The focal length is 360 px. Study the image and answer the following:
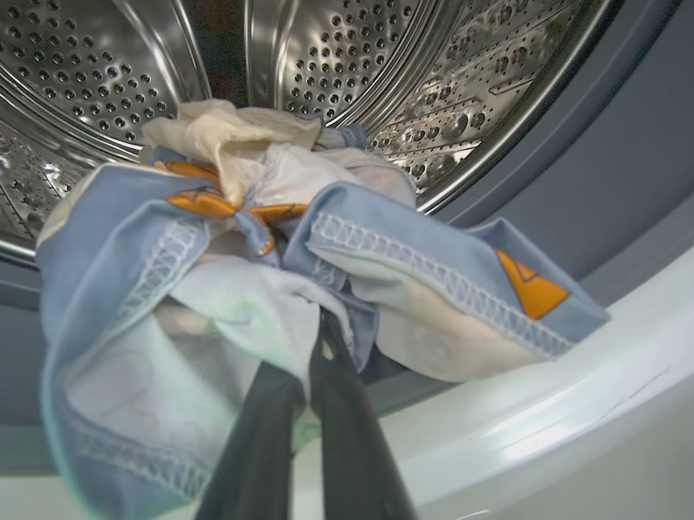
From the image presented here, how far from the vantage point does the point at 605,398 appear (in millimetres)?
177

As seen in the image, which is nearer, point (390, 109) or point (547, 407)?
point (547, 407)

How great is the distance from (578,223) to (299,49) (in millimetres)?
341

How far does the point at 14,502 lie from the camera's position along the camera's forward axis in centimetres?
10.9

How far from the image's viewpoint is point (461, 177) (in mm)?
182

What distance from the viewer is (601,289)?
121 millimetres

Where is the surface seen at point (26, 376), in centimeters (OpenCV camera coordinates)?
(-10.3, 3.8, 10.4)

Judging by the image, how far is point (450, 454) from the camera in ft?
0.61

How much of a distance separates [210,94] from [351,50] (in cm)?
16.0

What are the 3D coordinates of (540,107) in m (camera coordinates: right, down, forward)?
(0.085, -0.067, 0.161)

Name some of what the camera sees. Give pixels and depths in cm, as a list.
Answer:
- grey gasket (650, 144): 11.7 cm
- steel drum (71, 73): 30.8 cm

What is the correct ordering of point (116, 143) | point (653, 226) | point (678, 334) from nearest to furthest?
point (653, 226)
point (678, 334)
point (116, 143)

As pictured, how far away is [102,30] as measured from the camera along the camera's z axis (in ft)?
0.98

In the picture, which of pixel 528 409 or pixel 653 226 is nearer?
pixel 653 226

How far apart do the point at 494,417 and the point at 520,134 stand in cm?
13.5

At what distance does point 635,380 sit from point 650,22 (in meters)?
0.15

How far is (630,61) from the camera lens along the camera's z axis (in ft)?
0.43

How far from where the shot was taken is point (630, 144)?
122 millimetres
